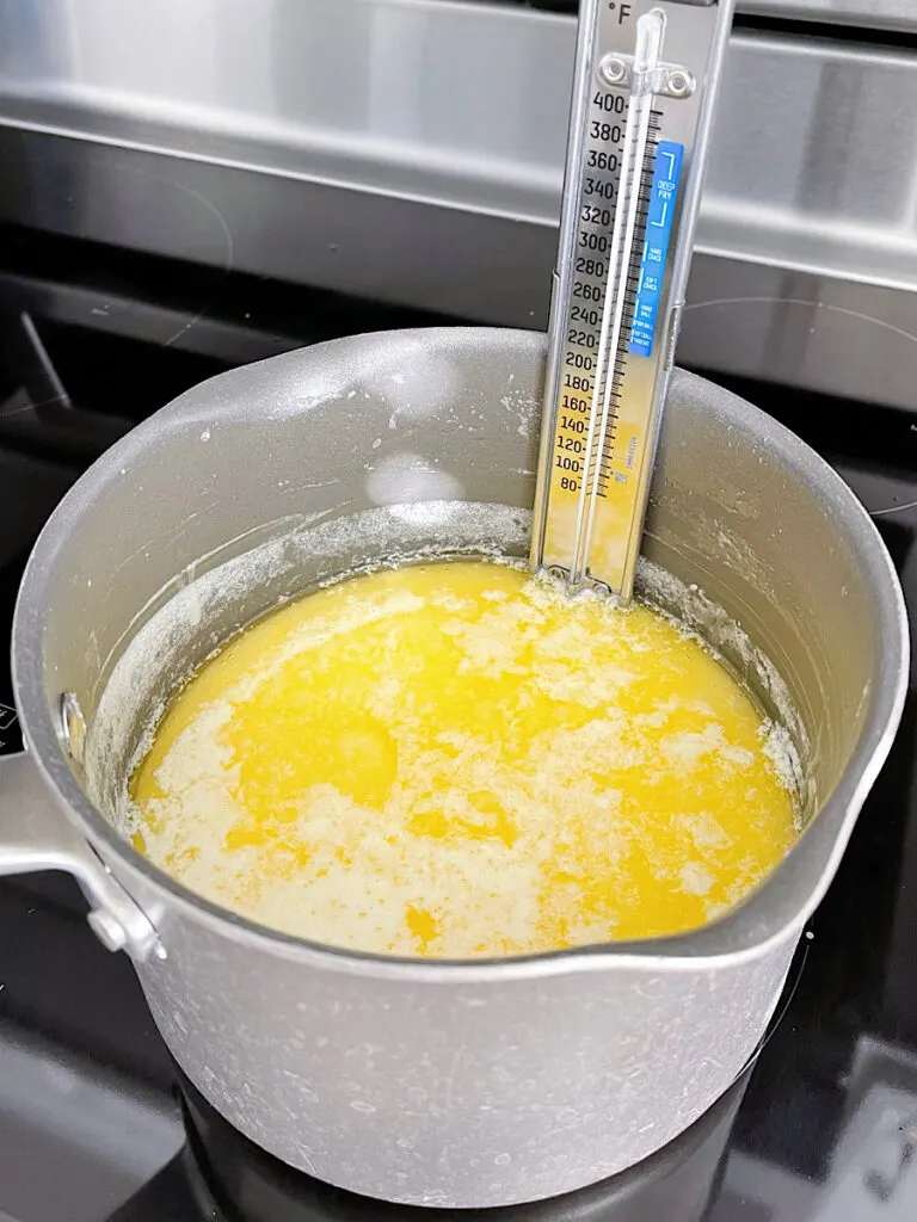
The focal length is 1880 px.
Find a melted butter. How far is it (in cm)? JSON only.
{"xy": [465, 772], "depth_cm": 52.6}
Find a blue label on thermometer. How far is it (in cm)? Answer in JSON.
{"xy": [657, 246], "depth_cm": 48.7}
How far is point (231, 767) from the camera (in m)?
0.531
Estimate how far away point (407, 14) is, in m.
0.656
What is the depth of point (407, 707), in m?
0.547
